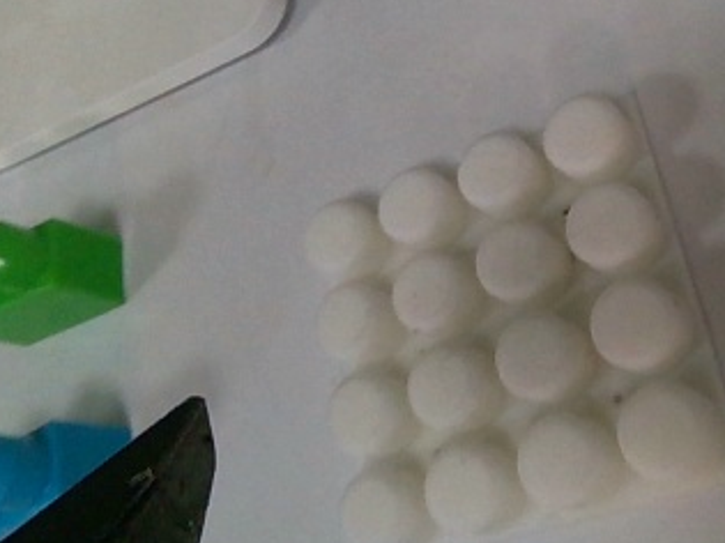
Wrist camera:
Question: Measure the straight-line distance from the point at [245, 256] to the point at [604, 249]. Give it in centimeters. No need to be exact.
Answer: 16 cm

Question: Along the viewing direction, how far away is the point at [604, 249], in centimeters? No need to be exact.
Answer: 27 cm

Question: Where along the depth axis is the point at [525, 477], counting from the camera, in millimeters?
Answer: 266 mm

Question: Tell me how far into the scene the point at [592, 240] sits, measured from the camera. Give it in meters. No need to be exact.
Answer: 0.27 m

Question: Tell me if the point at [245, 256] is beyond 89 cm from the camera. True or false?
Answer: False

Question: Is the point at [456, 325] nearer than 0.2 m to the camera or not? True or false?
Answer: False

